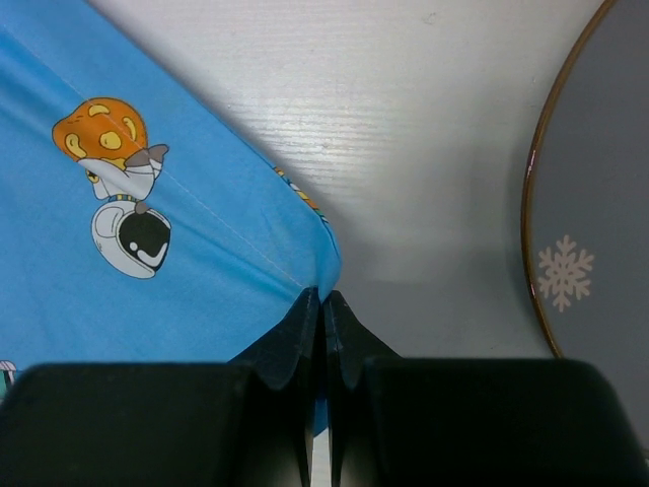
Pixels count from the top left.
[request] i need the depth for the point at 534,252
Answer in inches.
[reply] 5.4in
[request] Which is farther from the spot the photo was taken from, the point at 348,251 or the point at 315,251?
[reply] The point at 348,251
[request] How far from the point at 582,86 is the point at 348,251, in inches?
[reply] 3.9in
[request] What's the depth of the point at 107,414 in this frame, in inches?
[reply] 1.2in
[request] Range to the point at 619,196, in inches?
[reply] 5.3in
